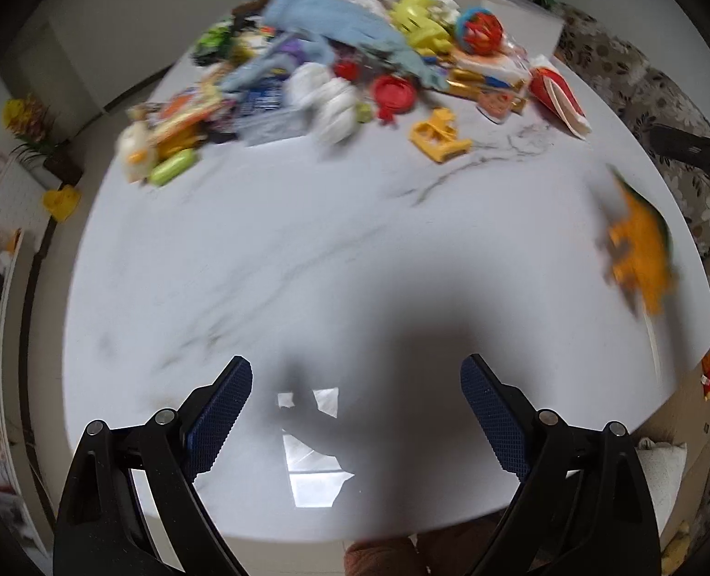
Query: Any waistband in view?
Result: no
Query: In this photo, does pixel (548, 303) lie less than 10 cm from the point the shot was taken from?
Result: no
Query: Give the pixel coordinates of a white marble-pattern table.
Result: (309, 271)
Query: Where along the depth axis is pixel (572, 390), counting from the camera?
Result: 13.2 cm
